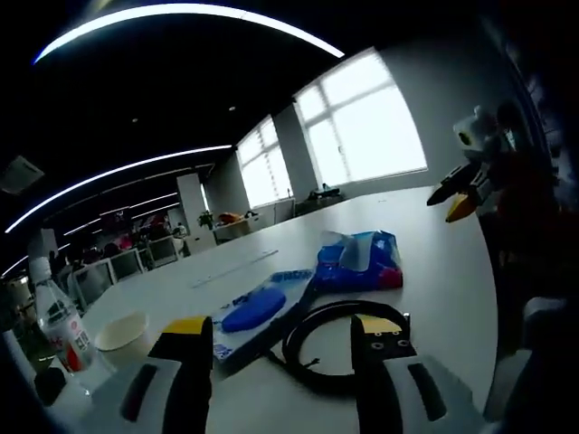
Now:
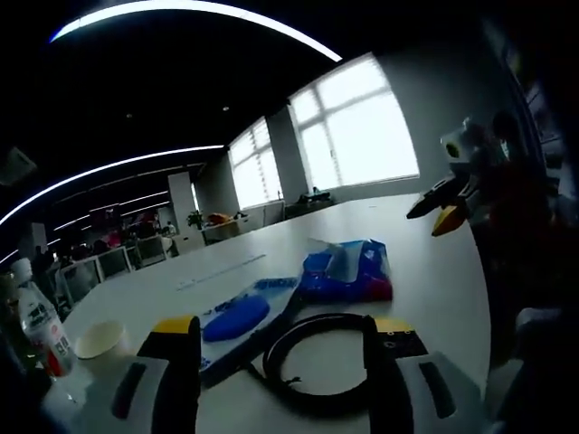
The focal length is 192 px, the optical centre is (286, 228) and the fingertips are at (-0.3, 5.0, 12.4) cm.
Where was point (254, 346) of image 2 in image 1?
[273, 335]
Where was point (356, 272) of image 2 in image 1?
[368, 261]
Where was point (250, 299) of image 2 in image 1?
[266, 292]
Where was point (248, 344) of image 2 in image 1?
[266, 333]
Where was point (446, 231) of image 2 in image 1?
[459, 218]
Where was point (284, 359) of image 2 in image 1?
[302, 345]
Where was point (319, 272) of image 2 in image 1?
[332, 263]
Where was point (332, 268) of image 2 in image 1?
[345, 258]
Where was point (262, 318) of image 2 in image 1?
[279, 308]
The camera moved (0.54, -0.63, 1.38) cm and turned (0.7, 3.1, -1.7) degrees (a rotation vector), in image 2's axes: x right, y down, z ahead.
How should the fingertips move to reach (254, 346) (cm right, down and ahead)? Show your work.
In image 1: (273, 335)
Lens distortion: too large to triangulate
Depth ≈ 18.1 cm
Right of the camera ≈ -3.6 cm
Down from the camera ≈ 13.0 cm
From the fingertips = (right, down, depth) − fingertips = (-3.6, 13.0, 18.1) − (-0.3, 5.0, 12.4) = (-3.3, 8.0, 5.7) cm
Between the fingers? no
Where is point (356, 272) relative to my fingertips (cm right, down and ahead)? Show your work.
In image 1: (368, 261)
Lens distortion: small
Corrected for the turn = (368, 261) rotated by (-0.7, -3.1, 1.7) degrees = (355, 265)
Disparity in y = 265 − 272 = -7 px, too small to triangulate
Depth ≈ 24.5 cm
Right of the camera ≈ 9.6 cm
Down from the camera ≈ 6.0 cm
From the fingertips = (right, down, depth) − fingertips = (9.6, 6.0, 24.5) − (-0.3, 5.0, 12.4) = (9.9, 1.0, 12.1) cm
Between the fingers? no
